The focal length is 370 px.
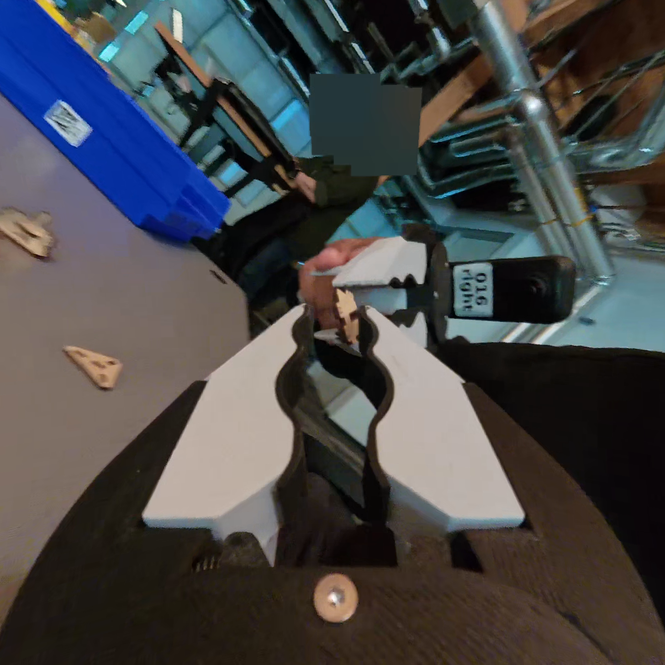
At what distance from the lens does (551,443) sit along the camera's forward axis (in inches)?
11.81

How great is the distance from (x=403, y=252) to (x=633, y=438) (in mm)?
242

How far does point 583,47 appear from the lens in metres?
2.79

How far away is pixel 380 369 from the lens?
10.0 centimetres

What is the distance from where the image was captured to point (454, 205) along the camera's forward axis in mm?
4521

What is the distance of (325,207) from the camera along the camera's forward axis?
1858 millimetres

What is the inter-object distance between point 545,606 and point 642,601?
0.02 meters

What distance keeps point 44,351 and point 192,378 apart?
4.24 inches

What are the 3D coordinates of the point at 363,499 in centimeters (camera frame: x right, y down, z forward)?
(4.5, 24.4, 52.0)

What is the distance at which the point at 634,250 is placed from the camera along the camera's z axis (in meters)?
2.91

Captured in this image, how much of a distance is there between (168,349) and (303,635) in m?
0.27

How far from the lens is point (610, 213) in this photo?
304.1cm

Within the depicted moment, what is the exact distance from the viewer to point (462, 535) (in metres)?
0.06

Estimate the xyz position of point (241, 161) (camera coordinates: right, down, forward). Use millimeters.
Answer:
(-582, -1084, 2426)

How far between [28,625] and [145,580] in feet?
0.05

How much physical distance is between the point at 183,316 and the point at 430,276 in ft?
0.79

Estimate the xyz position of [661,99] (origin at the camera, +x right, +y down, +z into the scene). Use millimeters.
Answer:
(1674, -1177, 1880)

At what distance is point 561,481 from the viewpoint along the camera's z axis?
0.07 meters
